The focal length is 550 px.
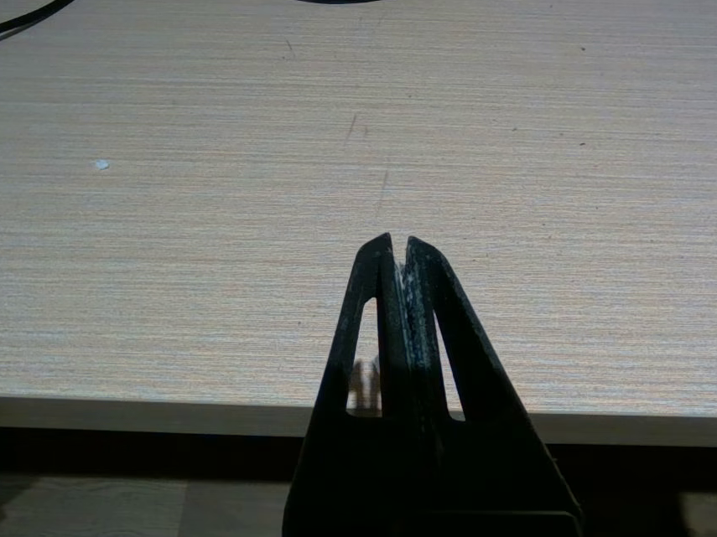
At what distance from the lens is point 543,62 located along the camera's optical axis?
360 millimetres

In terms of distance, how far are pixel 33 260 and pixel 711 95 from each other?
1.321 ft

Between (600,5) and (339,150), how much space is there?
24.4 cm

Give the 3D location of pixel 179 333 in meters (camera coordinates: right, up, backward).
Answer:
(-0.081, -0.029, -0.241)

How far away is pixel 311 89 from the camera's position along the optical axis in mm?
341

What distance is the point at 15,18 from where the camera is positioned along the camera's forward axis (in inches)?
14.84

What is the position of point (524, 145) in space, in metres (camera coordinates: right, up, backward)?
(0.094, 0.070, -0.313)

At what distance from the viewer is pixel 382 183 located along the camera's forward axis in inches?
11.61

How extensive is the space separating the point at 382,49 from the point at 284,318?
215 mm

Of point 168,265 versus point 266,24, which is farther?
point 266,24

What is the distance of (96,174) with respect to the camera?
296mm

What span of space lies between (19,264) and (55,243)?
0.019m

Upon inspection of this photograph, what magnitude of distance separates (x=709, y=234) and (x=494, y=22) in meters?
0.209

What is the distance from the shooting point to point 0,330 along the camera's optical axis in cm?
24.2

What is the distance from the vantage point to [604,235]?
275 mm

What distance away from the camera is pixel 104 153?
0.306 meters

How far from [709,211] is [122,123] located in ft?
1.090

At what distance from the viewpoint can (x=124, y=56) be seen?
362 mm

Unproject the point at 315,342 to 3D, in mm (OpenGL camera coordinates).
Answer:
(-20, -33, -239)
